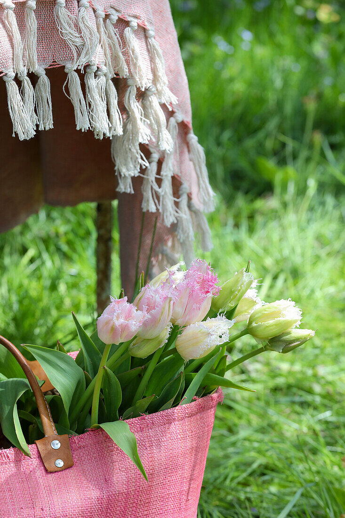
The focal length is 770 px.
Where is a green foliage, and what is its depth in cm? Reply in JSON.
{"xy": [124, 441], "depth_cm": 76.3}
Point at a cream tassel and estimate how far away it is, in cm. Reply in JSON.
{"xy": [166, 179], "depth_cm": 101.1}
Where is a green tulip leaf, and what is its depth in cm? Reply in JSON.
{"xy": [60, 372], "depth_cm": 81.6}
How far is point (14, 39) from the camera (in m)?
0.83
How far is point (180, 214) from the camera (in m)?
1.06
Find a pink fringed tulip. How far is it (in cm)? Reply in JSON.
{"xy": [194, 294], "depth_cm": 78.8}
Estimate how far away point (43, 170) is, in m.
1.31
